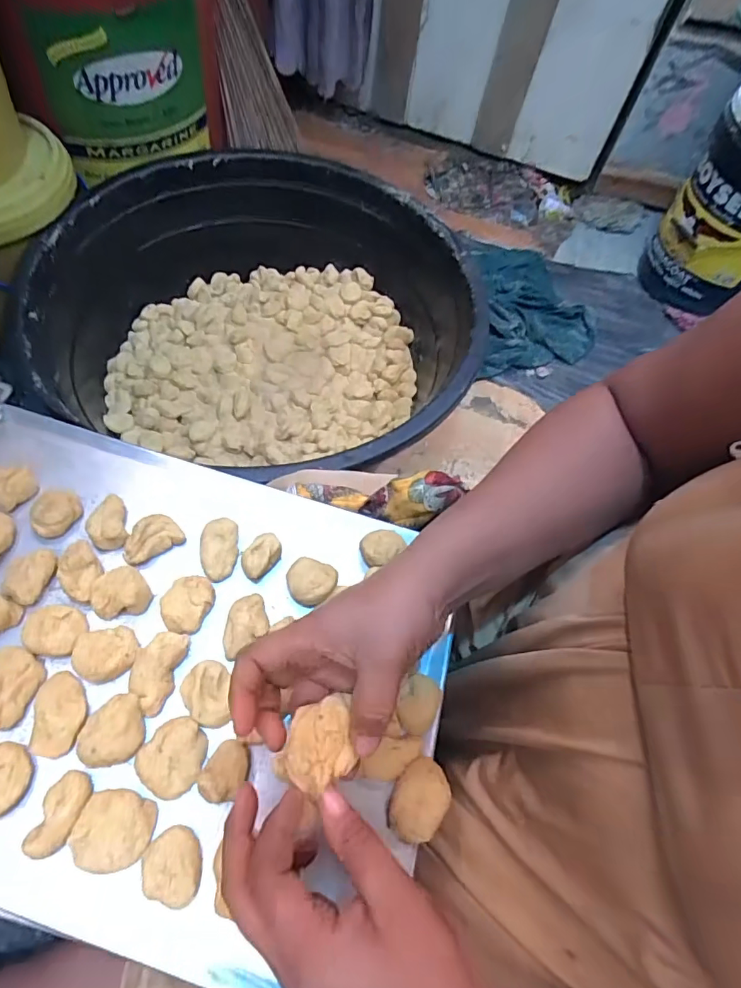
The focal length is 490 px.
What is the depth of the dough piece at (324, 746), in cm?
26.4
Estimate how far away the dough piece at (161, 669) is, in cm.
35.2
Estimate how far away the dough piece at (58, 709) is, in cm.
33.4
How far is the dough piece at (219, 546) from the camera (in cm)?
40.2
